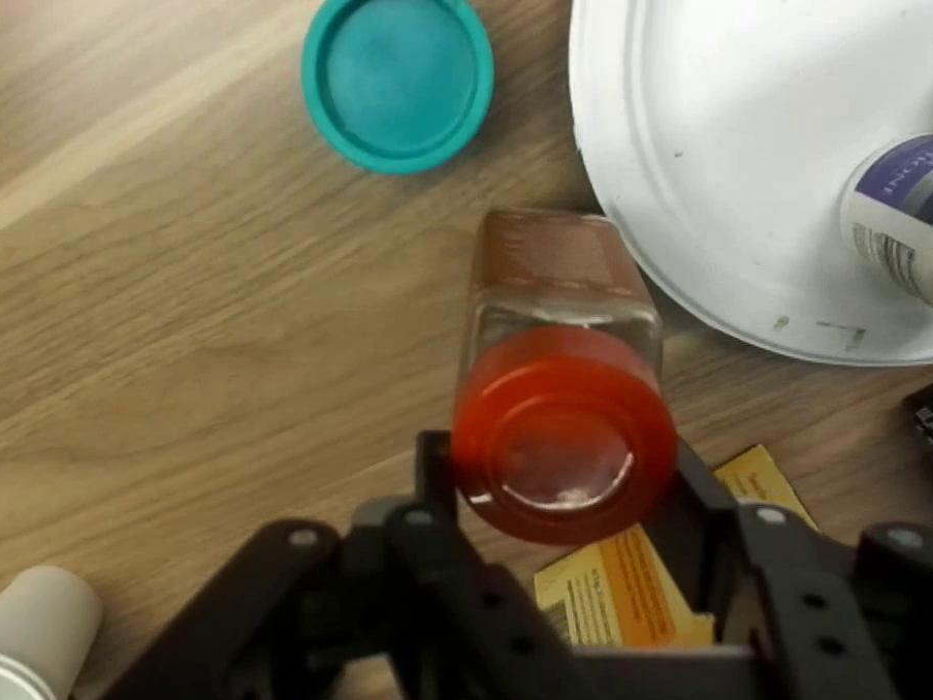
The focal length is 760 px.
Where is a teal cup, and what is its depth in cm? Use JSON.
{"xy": [397, 83], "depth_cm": 20.4}
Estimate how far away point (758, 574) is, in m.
0.10
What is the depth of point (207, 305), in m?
0.29
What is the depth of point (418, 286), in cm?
28.1
